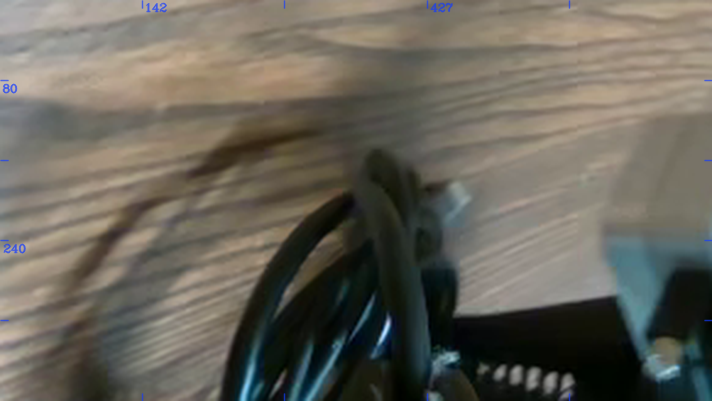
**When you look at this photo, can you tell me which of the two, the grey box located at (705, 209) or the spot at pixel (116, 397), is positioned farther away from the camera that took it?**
spot at pixel (116, 397)

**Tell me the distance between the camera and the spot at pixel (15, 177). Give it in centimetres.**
13.1

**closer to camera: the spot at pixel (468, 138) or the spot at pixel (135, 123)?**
spot at pixel (135, 123)

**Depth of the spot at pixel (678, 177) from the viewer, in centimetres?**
14.3

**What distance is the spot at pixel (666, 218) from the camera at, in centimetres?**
13.7

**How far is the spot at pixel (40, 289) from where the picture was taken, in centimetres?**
14.6

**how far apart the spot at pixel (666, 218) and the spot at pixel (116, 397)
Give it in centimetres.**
11.6

